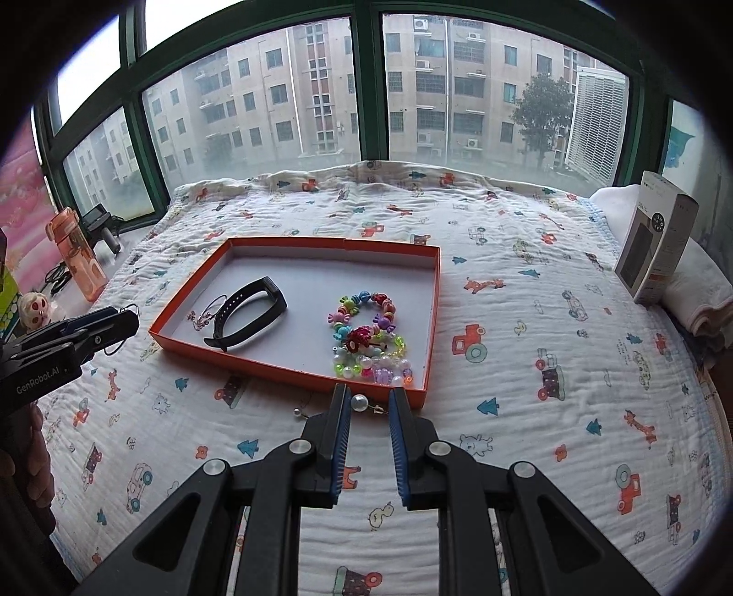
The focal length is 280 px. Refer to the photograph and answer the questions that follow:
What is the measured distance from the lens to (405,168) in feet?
1.612

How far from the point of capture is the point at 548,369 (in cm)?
22.2

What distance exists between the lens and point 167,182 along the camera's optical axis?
579 millimetres

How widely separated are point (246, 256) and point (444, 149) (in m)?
0.436

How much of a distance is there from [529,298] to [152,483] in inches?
16.98

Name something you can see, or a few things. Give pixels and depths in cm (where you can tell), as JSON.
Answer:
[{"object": "green-framed window", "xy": [366, 82]}, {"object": "grey-and-white product box", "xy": [655, 250]}, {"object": "pearl stud earring", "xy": [358, 402], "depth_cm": 15.8}]

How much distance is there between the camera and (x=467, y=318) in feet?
0.905

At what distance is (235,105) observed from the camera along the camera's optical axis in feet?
1.453

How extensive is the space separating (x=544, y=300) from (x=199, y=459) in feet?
1.272

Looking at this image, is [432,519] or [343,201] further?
[343,201]

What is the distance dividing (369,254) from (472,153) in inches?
14.60

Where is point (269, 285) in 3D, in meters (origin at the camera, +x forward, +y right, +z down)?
(0.289, -0.105, -0.034)

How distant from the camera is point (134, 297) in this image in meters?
0.351

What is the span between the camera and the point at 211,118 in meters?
0.462

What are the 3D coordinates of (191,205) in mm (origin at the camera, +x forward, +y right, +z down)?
(542, -425, -269)

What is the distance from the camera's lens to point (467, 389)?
8.67 inches

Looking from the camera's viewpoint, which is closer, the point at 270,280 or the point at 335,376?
the point at 335,376

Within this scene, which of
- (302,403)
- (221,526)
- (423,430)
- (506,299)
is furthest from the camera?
(506,299)
